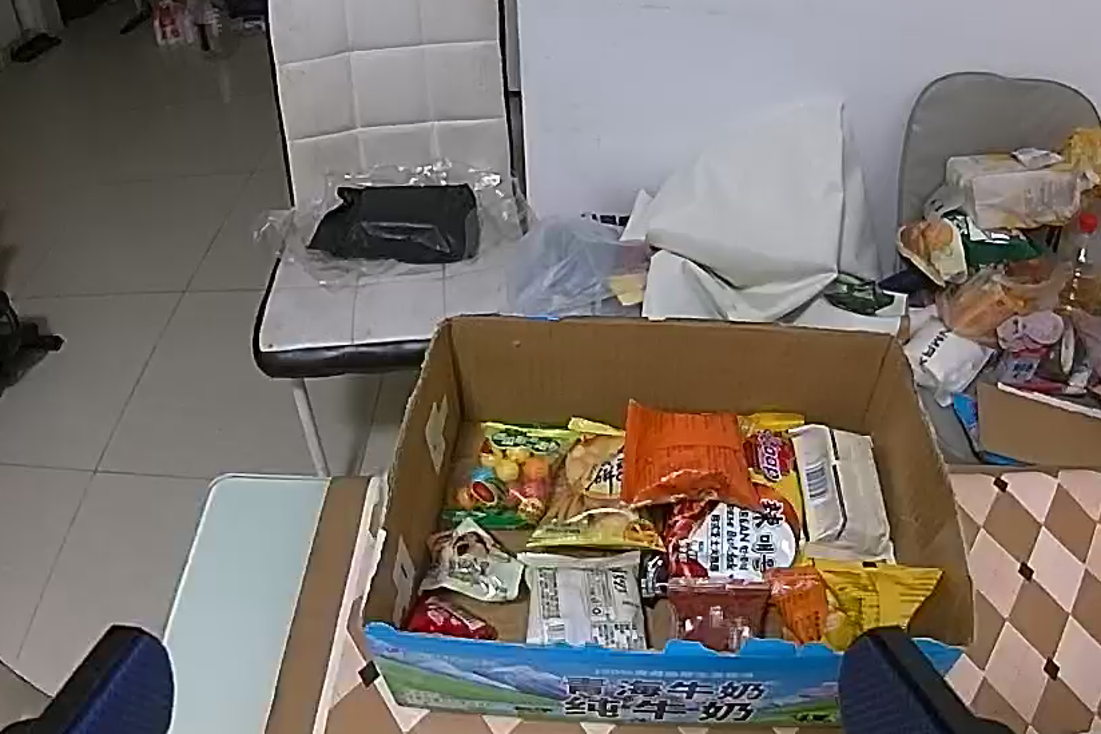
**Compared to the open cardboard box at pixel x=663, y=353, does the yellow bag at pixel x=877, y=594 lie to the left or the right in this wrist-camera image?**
Right.

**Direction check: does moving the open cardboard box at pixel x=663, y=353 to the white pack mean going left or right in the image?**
Right.

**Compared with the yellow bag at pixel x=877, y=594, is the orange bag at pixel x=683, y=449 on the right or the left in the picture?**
Left.

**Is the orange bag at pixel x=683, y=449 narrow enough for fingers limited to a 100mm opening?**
Yes.

